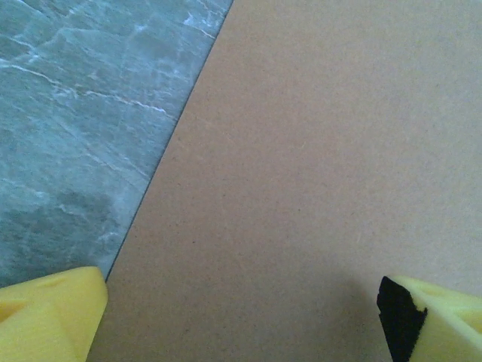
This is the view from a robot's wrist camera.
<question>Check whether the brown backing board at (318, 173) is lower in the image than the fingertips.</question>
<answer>no</answer>
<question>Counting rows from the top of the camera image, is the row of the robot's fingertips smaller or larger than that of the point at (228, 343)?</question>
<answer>smaller</answer>
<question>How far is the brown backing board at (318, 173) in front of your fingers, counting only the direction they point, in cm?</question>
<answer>around 4.4 cm</answer>
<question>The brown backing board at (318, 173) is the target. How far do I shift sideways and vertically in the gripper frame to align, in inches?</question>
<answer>1.3 in right, then 0.8 in up</answer>
